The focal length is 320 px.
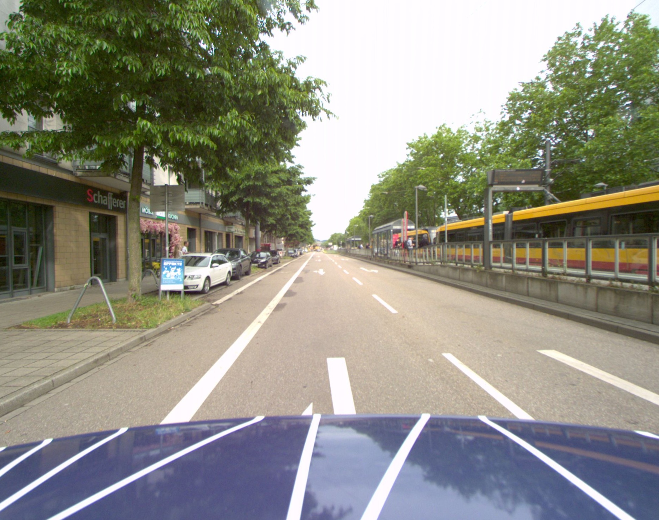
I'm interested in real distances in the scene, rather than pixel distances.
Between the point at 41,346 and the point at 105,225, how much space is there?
11258 millimetres

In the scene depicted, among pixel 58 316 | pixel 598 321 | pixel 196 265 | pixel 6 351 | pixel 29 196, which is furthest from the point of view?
pixel 196 265

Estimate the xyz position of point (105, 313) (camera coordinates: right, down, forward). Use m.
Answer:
(-5.38, 1.27, 7.51)

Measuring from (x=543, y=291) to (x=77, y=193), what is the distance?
15.0m

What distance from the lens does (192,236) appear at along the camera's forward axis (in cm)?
2336

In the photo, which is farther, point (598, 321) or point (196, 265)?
point (196, 265)

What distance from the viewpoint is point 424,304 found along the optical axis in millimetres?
9326

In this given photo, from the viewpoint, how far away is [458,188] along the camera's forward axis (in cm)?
4064

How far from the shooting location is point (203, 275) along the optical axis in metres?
11.5

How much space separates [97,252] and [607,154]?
1453 inches

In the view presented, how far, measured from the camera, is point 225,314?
8.68 m

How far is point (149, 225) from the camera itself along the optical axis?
16.4 metres

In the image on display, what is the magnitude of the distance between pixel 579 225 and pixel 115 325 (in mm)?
17490

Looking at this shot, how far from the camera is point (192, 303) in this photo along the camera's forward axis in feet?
33.1

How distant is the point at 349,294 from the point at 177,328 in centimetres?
630

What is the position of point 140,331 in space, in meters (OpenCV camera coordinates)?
(-3.87, 1.45, 6.46)

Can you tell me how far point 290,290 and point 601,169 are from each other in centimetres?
2804

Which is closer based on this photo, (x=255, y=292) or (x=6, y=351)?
(x=6, y=351)

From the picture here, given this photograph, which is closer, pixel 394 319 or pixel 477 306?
pixel 394 319

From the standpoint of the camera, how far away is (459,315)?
7665 mm

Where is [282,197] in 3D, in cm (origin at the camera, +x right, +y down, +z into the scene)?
(-330, -432, 2198)

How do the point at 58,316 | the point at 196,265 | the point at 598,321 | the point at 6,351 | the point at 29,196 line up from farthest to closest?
the point at 196,265 → the point at 29,196 → the point at 58,316 → the point at 598,321 → the point at 6,351

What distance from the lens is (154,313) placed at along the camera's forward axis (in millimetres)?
7636
